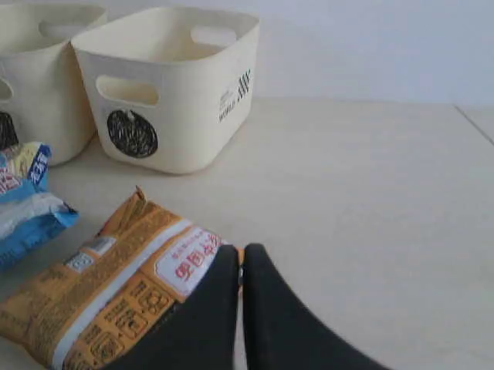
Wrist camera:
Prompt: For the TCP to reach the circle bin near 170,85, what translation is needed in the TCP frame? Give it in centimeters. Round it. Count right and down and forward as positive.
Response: [-7, -1, 30]

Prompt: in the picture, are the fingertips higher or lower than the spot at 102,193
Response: lower

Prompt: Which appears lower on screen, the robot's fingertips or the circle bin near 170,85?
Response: the robot's fingertips

